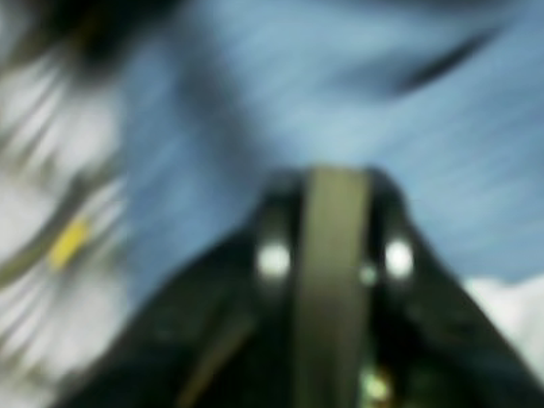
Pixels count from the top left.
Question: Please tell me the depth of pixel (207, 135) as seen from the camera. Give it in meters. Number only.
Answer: 0.168

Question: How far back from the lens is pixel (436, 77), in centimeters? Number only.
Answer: 19.0

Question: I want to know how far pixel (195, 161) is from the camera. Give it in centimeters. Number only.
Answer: 16.7

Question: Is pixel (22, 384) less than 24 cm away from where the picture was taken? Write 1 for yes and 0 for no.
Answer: 1

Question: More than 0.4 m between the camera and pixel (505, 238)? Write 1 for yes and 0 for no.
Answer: 0

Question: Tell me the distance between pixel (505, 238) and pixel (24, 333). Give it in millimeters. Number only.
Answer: 124

